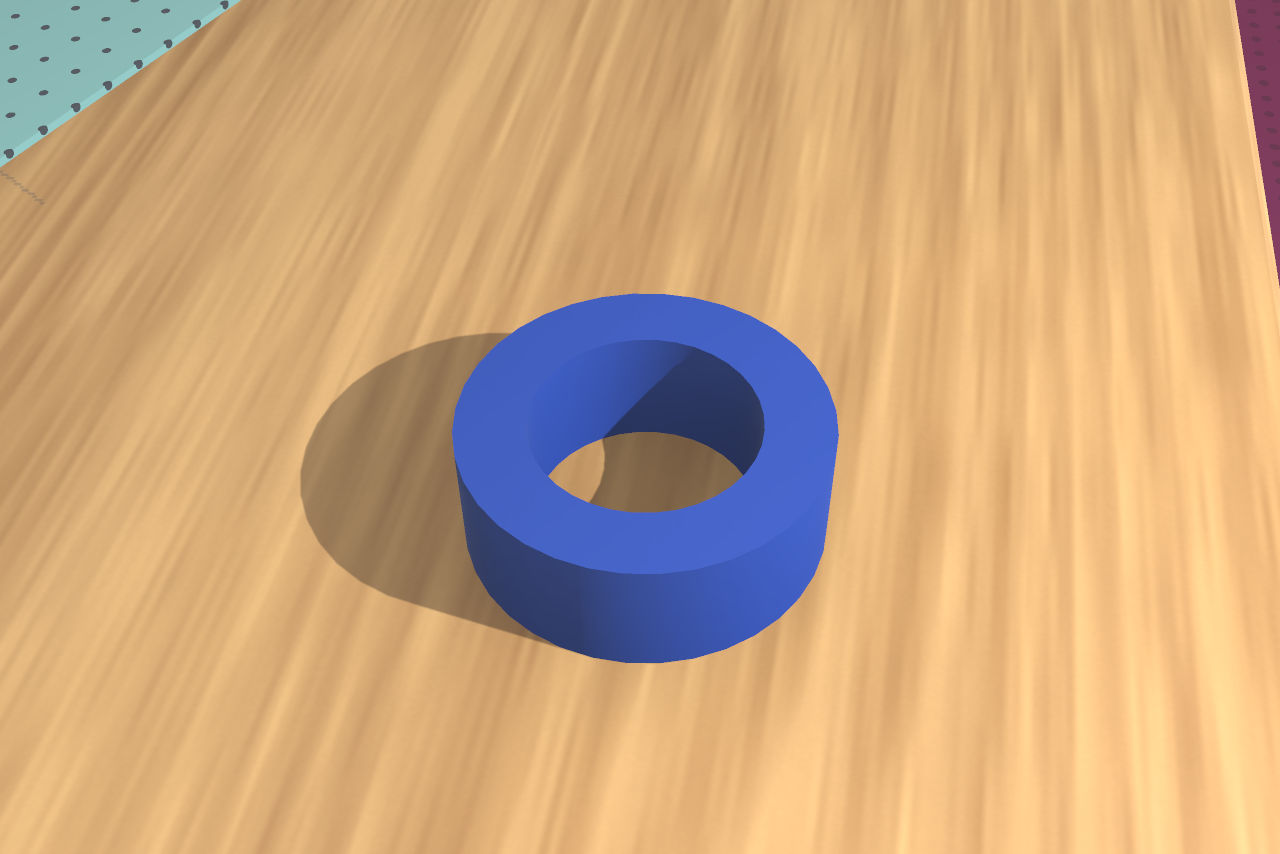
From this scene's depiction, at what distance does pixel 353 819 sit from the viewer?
183 mm

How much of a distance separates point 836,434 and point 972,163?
9.3 cm

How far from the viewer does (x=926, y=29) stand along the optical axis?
303 mm

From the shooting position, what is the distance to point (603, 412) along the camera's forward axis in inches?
8.76

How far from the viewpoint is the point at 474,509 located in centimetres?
19.5

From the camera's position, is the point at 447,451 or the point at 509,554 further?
the point at 447,451

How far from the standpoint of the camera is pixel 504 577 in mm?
198

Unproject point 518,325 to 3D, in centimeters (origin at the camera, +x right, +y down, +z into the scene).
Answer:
(-2.0, -1.6, 24.4)

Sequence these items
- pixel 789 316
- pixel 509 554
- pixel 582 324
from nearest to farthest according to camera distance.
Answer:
pixel 509 554
pixel 582 324
pixel 789 316

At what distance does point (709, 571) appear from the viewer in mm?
187

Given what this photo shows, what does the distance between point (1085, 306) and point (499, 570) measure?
0.360 feet

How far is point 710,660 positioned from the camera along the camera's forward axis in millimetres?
199

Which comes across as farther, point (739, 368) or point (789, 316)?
point (789, 316)

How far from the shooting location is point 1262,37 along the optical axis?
1466mm

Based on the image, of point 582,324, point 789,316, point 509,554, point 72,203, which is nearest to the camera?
point 509,554

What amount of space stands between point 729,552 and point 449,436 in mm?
58

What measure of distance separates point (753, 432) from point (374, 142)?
107 millimetres

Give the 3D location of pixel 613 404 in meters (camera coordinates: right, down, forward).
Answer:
(-0.004, -0.003, 0.222)

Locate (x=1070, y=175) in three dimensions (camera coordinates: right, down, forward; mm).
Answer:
(77, -45, 270)

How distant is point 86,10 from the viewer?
30.7 cm

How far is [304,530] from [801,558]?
71mm

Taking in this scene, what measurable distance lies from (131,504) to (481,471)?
57 mm

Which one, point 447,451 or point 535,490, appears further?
point 447,451
